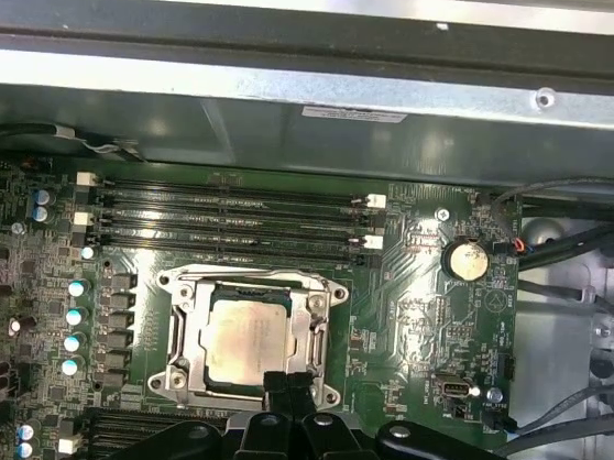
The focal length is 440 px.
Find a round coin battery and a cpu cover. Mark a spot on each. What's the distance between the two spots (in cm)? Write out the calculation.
Round coin battery: at (463, 259), depth: about 22.9 cm
Cpu cover: at (322, 335), depth: about 22.7 cm
Offset across the image: about 8.4 cm
Depth offset = 22.9 - 22.7 = 0.2 cm
Straight-line distance = sqrt(offset across the image^2 + depth offset^2) = sqrt(8.4^2 + 0.2^2) = 8.4 cm
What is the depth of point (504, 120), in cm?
8.7
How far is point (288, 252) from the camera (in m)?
0.233
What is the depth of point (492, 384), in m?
0.233
